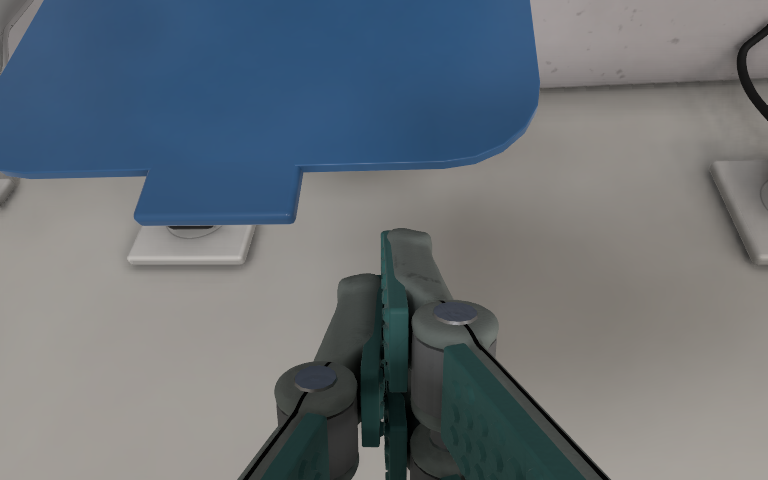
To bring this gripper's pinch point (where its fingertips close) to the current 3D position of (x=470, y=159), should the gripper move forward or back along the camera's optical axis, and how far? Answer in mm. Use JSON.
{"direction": "forward", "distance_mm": 18}

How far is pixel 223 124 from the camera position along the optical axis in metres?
0.16

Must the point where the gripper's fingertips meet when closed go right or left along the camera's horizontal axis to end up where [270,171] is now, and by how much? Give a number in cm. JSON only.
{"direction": "left", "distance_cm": 3.4}

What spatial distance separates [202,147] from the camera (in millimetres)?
160

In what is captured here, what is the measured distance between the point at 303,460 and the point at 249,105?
0.406ft

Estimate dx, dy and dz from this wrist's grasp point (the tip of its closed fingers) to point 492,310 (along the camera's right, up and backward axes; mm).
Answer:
(65, -19, -172)

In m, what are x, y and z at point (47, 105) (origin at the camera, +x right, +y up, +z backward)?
(-0.119, 0.048, -0.178)

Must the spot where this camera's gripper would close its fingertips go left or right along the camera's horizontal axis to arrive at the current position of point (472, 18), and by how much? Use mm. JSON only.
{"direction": "right", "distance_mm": 31}

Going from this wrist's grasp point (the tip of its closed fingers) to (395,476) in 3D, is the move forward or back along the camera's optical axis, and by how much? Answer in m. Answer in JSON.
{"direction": "back", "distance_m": 0.026}

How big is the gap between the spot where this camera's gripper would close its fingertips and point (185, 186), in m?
0.08

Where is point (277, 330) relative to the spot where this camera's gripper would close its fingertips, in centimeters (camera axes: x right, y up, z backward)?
(-6.5, -3.2, -17.9)

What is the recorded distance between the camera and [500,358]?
281 mm

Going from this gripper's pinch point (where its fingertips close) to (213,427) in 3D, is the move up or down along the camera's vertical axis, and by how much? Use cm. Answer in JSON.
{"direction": "down", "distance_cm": 7.9}

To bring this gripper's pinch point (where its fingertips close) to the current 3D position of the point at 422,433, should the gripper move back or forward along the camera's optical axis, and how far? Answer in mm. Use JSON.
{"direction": "back", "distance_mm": 32}

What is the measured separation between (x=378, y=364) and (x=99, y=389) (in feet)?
0.87

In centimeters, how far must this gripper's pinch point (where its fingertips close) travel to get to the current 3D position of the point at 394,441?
3.3

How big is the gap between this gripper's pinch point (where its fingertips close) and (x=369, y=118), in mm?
68

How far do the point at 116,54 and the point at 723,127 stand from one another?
40.0cm

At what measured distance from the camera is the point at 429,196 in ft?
1.19

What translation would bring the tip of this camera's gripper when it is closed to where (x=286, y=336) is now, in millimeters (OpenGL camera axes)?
(-59, -35, -176)
